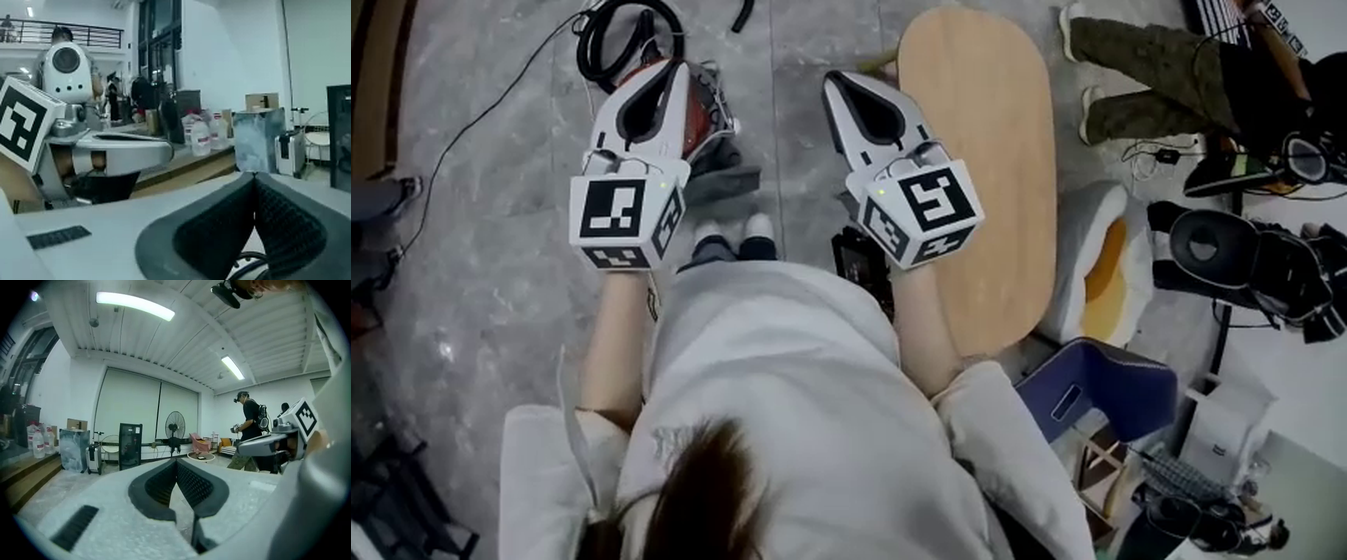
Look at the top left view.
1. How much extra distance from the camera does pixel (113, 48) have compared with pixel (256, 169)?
roughly 16.7 ft
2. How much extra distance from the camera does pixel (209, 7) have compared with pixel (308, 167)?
roughly 3.2 ft
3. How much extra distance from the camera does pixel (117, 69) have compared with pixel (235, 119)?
roughly 17.3 ft
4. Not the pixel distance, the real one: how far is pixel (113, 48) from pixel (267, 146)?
roughly 24.3 ft
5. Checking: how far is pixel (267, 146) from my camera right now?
roughly 6.8 ft
